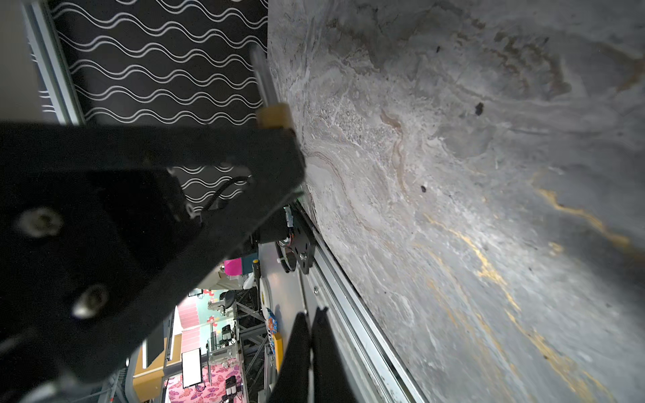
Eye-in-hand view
By my estimate, pixel (499, 112) is 4 in from the camera.
The front-to-back separation from pixel (296, 373) back to pixel (357, 250) is 7 in.
The direct distance between pixel (296, 373) and pixel (357, 250) works out to 7 in.
The nearer to the camera, of pixel (299, 366) and pixel (577, 243), is pixel (299, 366).
The real-world distance between pixel (577, 243) and pixel (299, 366) is approximately 5 in.
The distance separating pixel (499, 112) and pixel (129, 319) is roughly 7 in.
